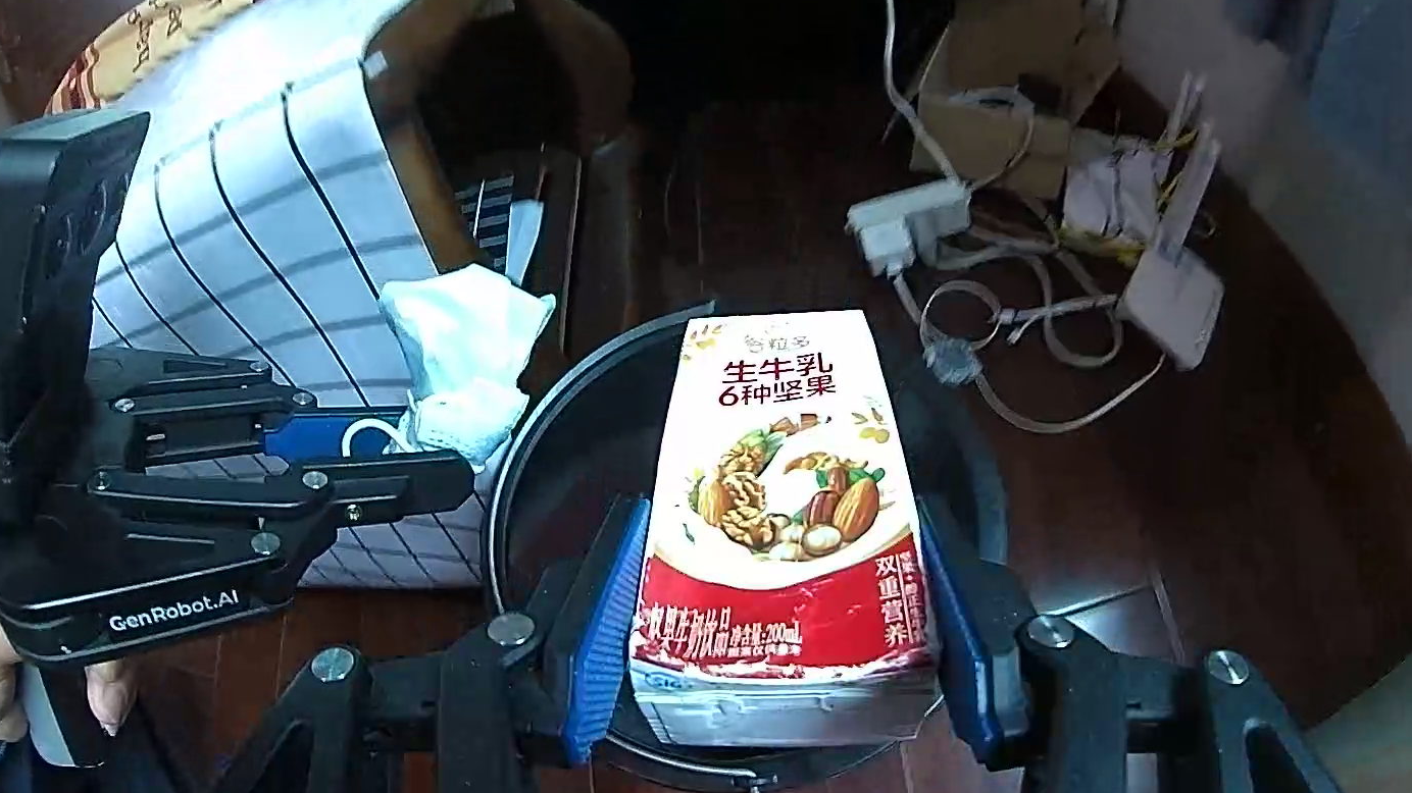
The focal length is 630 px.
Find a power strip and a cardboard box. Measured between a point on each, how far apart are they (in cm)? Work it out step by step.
Power strip: at (907, 220), depth ≈ 65.7 cm
Cardboard box: at (1004, 72), depth ≈ 83.3 cm
Gap across the image ≈ 34.1 cm
Depth gap = 83.3 − 65.7 = 17.6 cm
Total distance = √(gap across the image² + depth gap²) = √(34.1² + 17.6²) = 38.4 cm
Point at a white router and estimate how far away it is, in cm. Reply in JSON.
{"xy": [1172, 297], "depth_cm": 57.5}
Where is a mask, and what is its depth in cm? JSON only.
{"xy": [463, 358], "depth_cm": 16.2}
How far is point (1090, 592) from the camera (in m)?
0.448
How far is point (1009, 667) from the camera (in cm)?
6.9
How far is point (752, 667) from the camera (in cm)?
8.9
